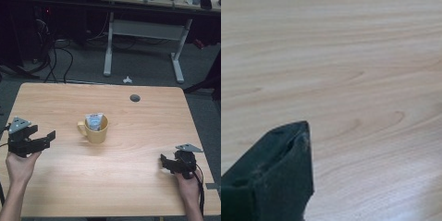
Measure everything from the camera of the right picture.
how about the point at column 439, row 150, is it farther than 40 centimeters from the camera
True or false? false
Could you estimate how far the point at column 303, row 8 is from the camera, in cm? Roughly is fine. The point at column 303, row 8 is at a depth of 42 centimeters.
How far off is the point at column 250, row 174 from whoever took this picture, in cm? Roughly is fine. Measured from the camera, the point at column 250, row 174 is 7 centimeters away.
